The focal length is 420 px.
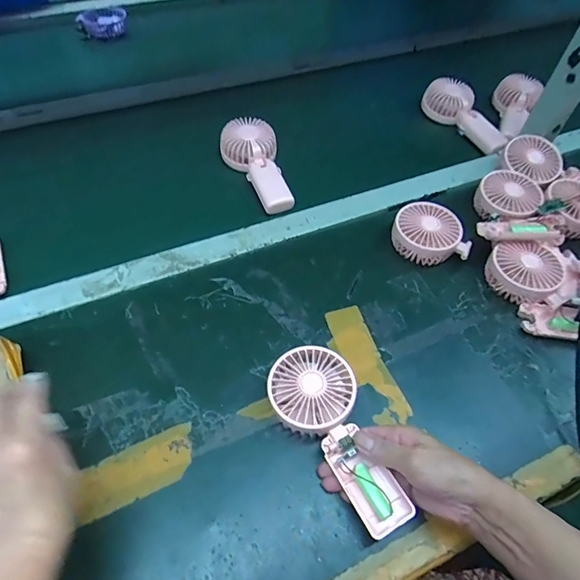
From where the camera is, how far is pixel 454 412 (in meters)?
0.46

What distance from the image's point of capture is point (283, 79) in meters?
0.92

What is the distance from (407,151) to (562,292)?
474 mm

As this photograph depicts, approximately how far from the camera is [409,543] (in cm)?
38.3

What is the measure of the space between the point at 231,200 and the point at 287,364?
0.33 metres

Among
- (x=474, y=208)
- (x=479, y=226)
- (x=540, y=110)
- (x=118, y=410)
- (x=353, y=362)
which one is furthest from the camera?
(x=540, y=110)

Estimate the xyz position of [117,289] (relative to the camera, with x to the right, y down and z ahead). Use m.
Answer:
(-0.216, -0.001, 0.528)

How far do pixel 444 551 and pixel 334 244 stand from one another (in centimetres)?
36.6

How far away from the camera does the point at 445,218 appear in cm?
58.4

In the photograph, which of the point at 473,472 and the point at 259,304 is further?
the point at 259,304

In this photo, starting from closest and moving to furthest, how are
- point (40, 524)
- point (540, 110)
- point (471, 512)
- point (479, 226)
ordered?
1. point (40, 524)
2. point (471, 512)
3. point (479, 226)
4. point (540, 110)

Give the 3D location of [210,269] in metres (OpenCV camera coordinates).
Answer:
(-0.105, -0.027, 0.558)

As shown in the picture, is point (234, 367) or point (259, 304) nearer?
point (234, 367)

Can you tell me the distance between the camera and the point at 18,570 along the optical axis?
0.25m

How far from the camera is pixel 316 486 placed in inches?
16.00

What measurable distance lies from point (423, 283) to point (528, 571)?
322 millimetres

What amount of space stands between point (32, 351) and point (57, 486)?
0.26 meters

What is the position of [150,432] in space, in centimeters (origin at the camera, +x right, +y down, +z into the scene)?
(-14.2, 14.5, 42.9)

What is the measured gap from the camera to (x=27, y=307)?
1.668 ft

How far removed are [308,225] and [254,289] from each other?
131 millimetres

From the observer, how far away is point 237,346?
49.4 cm

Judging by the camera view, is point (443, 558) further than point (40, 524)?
Yes

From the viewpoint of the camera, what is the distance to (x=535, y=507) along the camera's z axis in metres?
0.34
